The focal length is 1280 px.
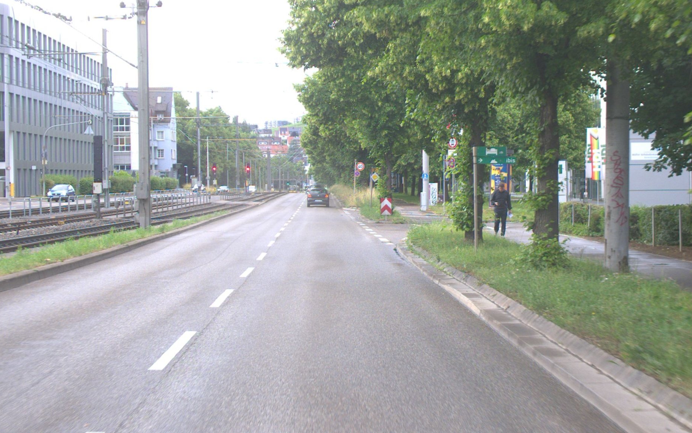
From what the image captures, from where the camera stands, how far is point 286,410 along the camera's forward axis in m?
8.93

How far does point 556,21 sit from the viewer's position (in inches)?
710

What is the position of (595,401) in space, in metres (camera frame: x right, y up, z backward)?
(1.83, -1.34, -9.38)

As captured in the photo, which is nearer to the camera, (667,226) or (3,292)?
(3,292)

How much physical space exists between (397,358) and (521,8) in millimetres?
7032

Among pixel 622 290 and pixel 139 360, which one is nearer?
pixel 139 360

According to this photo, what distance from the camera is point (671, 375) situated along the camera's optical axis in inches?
363

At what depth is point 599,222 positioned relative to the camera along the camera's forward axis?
133ft

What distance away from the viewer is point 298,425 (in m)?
8.44

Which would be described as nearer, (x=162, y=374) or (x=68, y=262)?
(x=162, y=374)

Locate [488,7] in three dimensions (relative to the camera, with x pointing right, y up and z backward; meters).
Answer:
(2.14, 3.11, -19.14)

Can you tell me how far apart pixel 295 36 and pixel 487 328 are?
15408 millimetres

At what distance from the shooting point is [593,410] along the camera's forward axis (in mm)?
9036

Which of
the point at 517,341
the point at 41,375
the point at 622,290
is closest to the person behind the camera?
the point at 41,375

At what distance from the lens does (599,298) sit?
15.8 metres

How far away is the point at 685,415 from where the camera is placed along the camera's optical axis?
8144 millimetres

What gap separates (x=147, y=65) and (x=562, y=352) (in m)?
30.9

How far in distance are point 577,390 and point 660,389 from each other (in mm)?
1245

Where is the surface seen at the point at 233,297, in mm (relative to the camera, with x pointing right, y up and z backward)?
(-1594, -1141, -18024)

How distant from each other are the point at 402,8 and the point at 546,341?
8.27 m

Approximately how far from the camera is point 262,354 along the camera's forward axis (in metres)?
12.2

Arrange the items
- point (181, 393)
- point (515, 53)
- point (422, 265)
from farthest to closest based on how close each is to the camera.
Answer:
point (422, 265) → point (515, 53) → point (181, 393)

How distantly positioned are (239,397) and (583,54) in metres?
12.4
